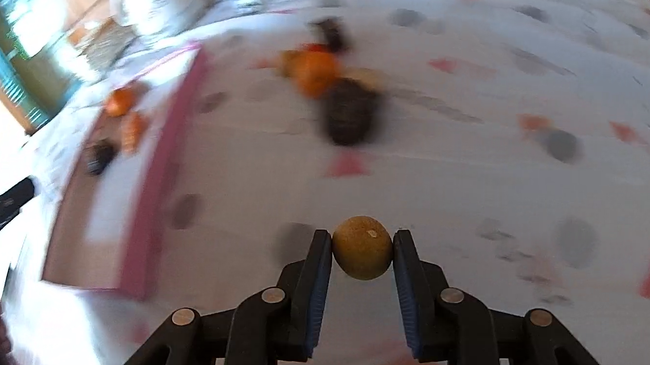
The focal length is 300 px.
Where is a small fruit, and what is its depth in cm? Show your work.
Location: (362, 246)
Edges: (361, 215), (363, 280)
Size in pixels = √((363 − 361)² + (280 − 215)²) = 65 px
Physical size ≈ 2.5 cm
Distance = focal length × physical size ÷ size in pixels = 300 × 2.5 ÷ 65 = 11.5 cm
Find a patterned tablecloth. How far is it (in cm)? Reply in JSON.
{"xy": [490, 160], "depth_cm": 17.7}
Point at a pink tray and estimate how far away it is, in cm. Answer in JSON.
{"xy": [153, 174], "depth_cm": 19.9}
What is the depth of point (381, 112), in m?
0.220
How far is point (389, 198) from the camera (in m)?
0.176
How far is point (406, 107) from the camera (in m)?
0.218
